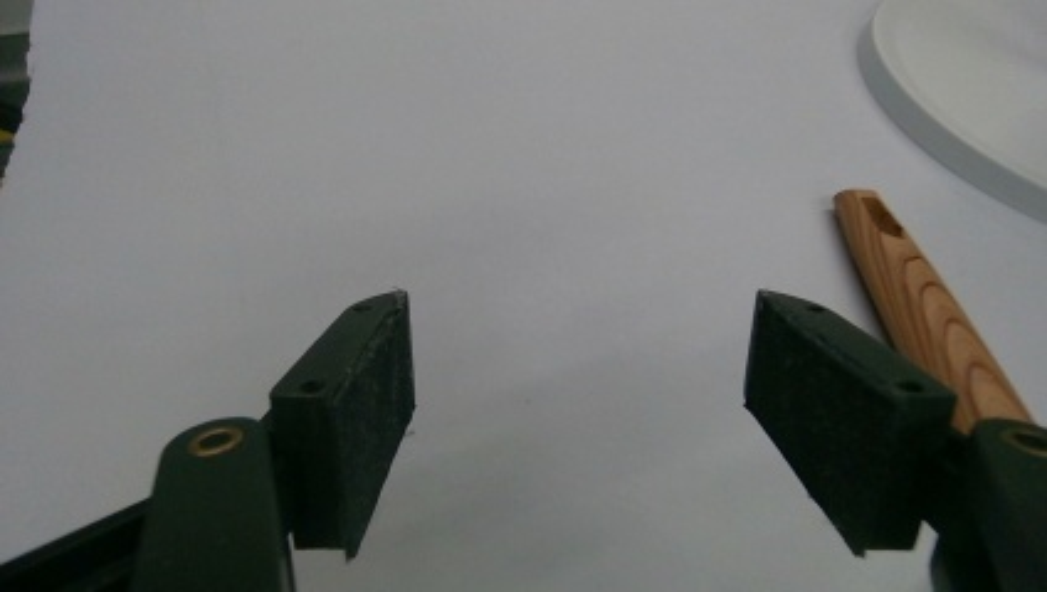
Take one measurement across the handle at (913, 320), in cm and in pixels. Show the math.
Physical size ≈ 2.1 cm
Opposite edges: (890, 336), (952, 295)
Apparent size = √((952 − 890)² + (336 − 295)²) = 74 px
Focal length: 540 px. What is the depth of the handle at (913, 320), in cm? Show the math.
Depth = focal length × physical size / apparent size = 540 × 2.1 / 74 = 15.3 cm
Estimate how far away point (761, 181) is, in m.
0.209
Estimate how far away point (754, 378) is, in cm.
9.9
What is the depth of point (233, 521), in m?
0.053
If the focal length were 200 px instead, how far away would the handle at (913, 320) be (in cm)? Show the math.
Depth = focal length × physical size / apparent size = 200 × 2.1 / 74 = 5.7 cm
